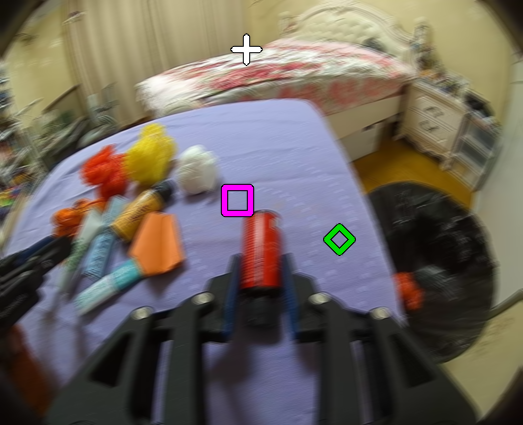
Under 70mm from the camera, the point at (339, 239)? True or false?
False

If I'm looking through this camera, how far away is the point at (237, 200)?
Depth: 167mm.

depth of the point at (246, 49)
Estimated at 2360mm.

